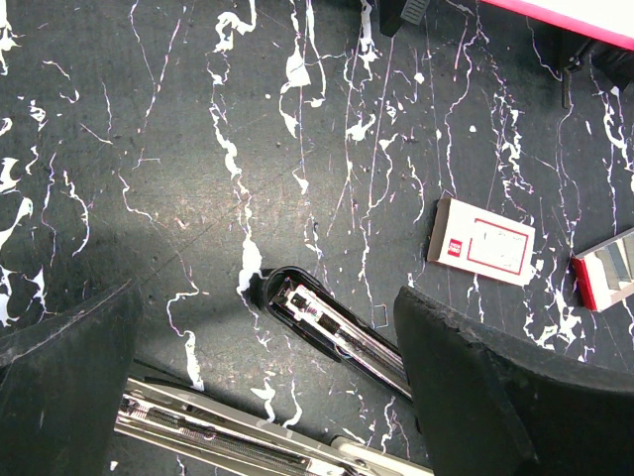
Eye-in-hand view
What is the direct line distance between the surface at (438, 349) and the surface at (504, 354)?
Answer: 2.5 cm
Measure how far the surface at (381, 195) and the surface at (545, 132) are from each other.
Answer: 13.7 cm
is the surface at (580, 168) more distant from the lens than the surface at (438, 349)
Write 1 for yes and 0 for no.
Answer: 1
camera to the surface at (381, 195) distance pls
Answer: 25.8 cm
